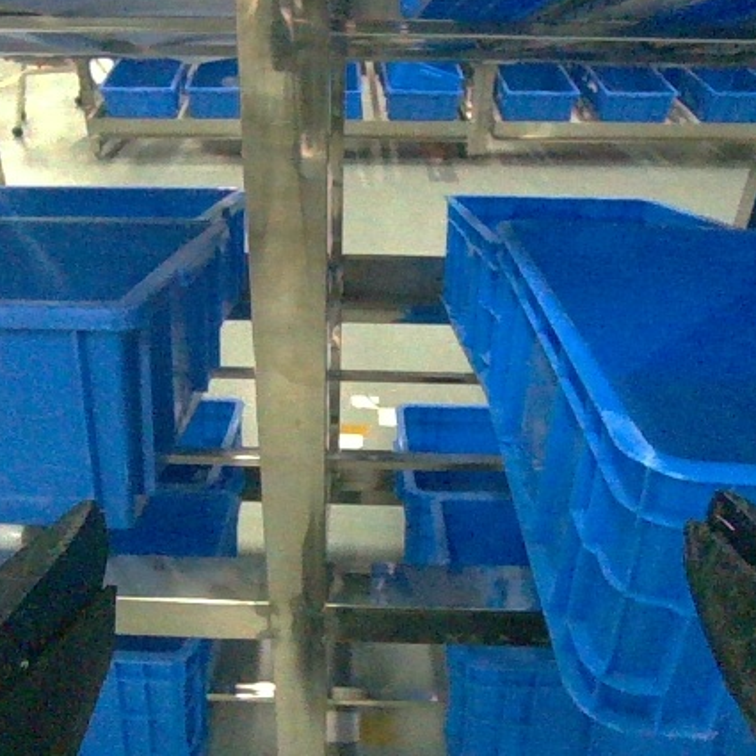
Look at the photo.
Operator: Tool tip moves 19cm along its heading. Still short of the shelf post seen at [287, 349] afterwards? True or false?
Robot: True
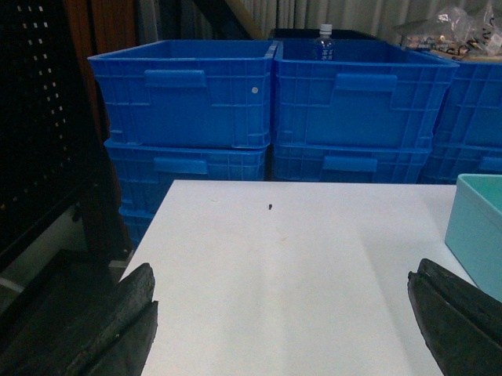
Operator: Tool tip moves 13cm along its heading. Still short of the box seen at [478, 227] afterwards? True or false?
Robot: True
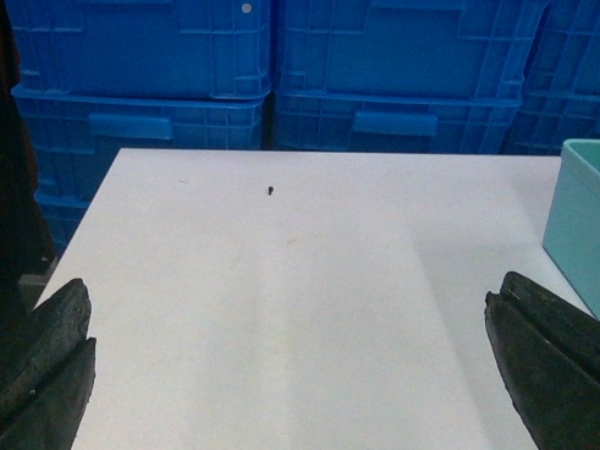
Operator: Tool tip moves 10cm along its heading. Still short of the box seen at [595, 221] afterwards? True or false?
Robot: True
